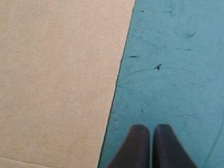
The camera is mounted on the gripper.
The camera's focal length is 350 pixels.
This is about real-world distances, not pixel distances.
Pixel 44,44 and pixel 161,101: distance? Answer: 9.2 cm
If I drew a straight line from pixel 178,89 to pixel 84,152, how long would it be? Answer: 7.6 cm
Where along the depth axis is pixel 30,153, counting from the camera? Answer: 24.0 cm
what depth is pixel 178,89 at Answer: 23.9 cm
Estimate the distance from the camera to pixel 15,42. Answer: 25.2 cm
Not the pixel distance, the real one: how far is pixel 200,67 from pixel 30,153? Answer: 12.8 cm
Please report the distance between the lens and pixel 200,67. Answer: 24.0 cm
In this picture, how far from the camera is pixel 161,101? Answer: 23.9 cm
